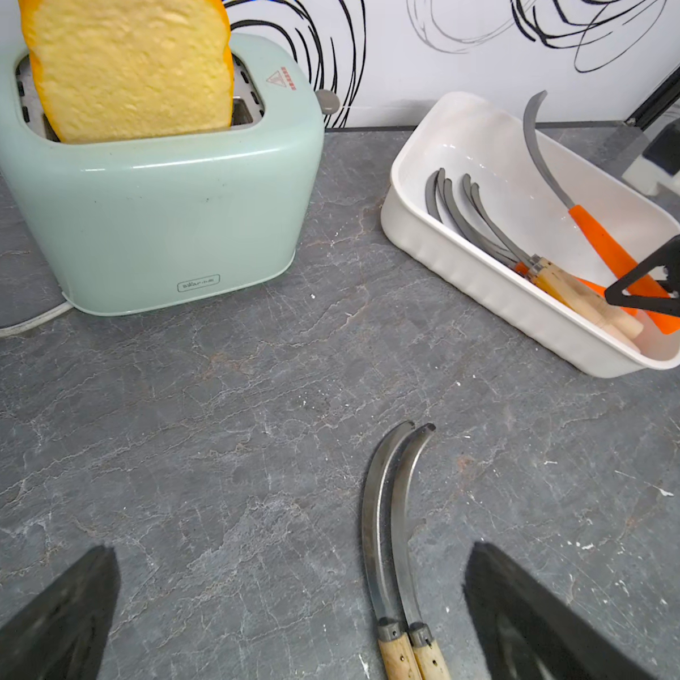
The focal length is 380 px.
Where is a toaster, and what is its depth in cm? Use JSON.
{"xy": [164, 220], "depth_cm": 26.8}
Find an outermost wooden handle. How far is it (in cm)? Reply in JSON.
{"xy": [398, 657], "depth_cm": 27.6}
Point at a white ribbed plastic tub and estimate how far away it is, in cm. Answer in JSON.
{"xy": [466, 137], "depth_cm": 53.5}
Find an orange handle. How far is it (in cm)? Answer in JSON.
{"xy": [617, 258], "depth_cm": 37.6}
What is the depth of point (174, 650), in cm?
26.8
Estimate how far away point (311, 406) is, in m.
0.36
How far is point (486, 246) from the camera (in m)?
0.48
